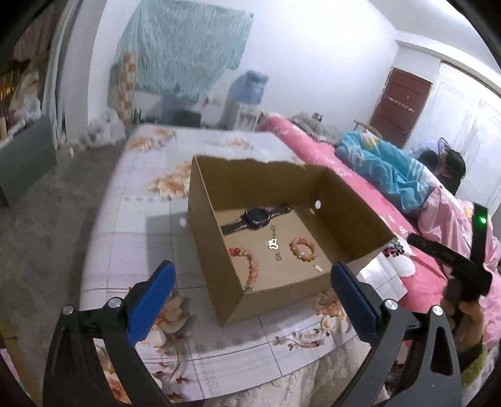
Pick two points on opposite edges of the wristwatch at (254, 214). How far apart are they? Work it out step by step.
Real size ≈ 4.4 cm
Opposite edges: (252, 207), (259, 228)
Size in pixels = √((259 - 252)² + (228 - 207)²) = 22 px
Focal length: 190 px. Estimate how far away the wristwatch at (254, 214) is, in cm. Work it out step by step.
Distance from the camera = focal length · real size / size in pixels = 190 · 4.4 / 22 = 38.0 cm
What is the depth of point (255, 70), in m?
1.716
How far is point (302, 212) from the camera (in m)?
0.445
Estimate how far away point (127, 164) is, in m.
0.390
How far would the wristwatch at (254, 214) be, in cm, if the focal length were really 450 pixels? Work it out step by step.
Distance from the camera = focal length · real size / size in pixels = 450 · 4.4 / 22 = 90.0 cm
